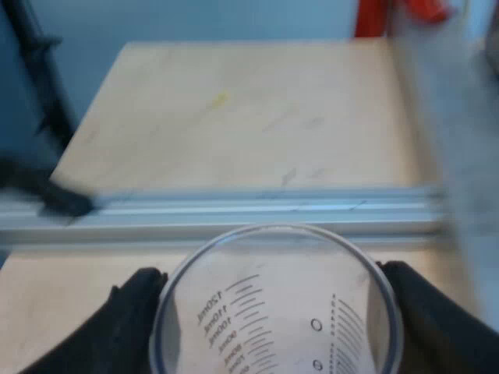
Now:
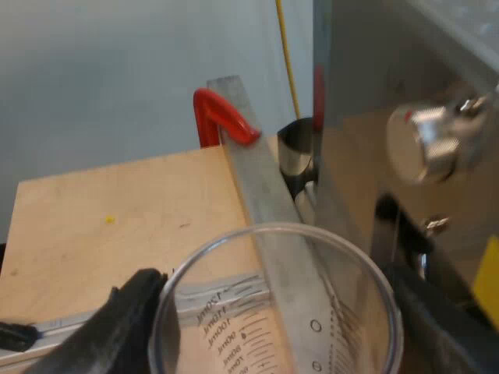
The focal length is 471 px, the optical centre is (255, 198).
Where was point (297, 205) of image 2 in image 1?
out of view
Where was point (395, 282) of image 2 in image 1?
on the gripper
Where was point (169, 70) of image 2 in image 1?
out of view
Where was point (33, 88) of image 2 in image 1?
out of view
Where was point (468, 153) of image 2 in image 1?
out of view
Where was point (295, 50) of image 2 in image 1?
out of view
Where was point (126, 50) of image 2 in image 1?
out of view
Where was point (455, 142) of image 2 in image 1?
out of view
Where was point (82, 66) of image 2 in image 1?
out of view
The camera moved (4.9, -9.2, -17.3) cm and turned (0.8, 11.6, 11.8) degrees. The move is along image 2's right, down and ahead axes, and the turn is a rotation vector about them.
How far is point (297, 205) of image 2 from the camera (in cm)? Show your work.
Same point in image 1: out of view, so can't triangulate
Estimated depth ≈ 50.6 cm
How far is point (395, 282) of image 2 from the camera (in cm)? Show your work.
Same point in image 1: it moves with the camera, so can't triangulate
Estimated depth ≈ 10.3 cm
